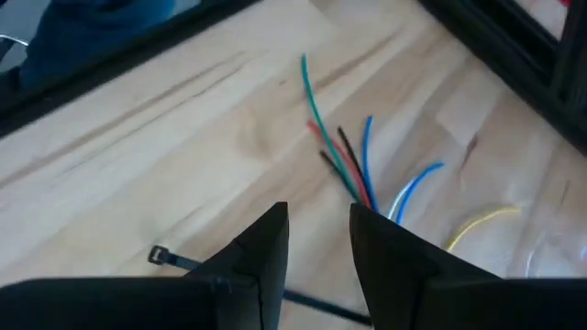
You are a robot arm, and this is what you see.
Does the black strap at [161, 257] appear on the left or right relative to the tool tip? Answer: It's left for the black strap at [161, 257].
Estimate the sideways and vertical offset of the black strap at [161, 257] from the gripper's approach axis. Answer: Shift 0.075 m to the left and 0.037 m down.
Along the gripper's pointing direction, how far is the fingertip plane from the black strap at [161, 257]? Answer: Around 0.022 m to go.
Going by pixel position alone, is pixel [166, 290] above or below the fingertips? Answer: Pixel [166, 290] appears below the fingertips in the image.
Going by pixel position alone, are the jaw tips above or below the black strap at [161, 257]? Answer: The jaw tips appear above the black strap at [161, 257] in the image.
